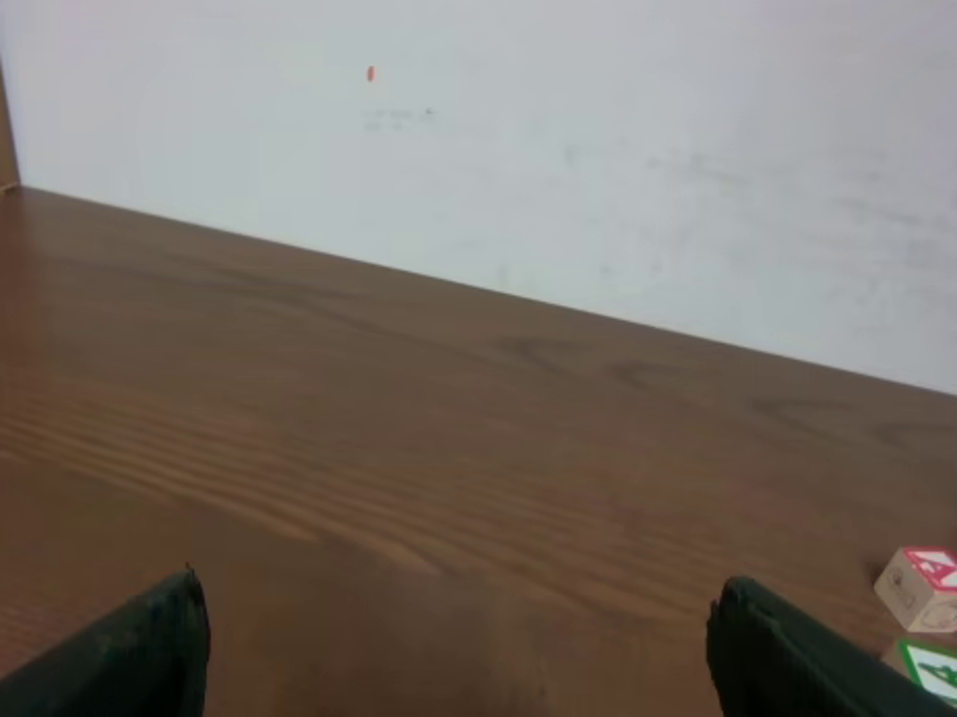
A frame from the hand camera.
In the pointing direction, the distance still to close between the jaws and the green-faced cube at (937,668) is 12.5 centimetres.
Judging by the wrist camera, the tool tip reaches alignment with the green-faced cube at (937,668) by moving down.
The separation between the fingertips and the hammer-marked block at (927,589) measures 33.1 centimetres.
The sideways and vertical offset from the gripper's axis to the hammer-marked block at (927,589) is 22.7 centimetres to the right and 16.6 centimetres down.
